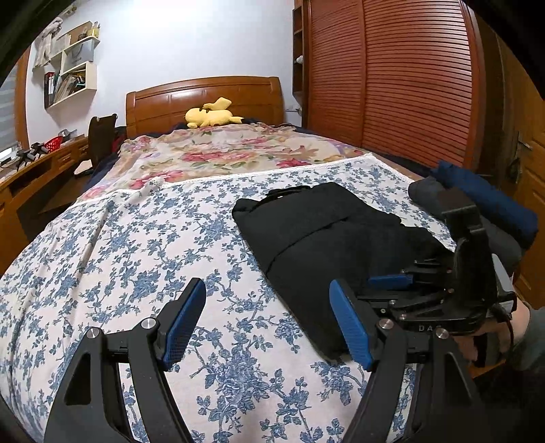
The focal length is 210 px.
1. Now determine: the blue-flowered bedsheet seen at (x=143, y=259) or the yellow plush toy seen at (x=211, y=115), which is farther from the camera?
The yellow plush toy.
2. Is the rose-patterned cover seen at (x=218, y=153) nearer the camera than the point at (x=227, y=65), or is it the reverse?
The rose-patterned cover seen at (x=218, y=153).
3. How far from the camera would you say the point at (x=349, y=108) is?
Approx. 102.0 centimeters.
4. how far is it the rose-patterned cover seen at (x=218, y=153) to the yellow plush toy seen at (x=211, y=115)
Approx. 65.1 centimeters.
5. Determine whether the point at (x=96, y=217) is positioned farther from the camera than the point at (x=177, y=157). (yes/no)
No.
6. Which of the point at (x=168, y=287) and the point at (x=318, y=130) is the camera farther from?
The point at (x=318, y=130).
7. Depth to the point at (x=353, y=371), please.
Approx. 16.1 centimeters.
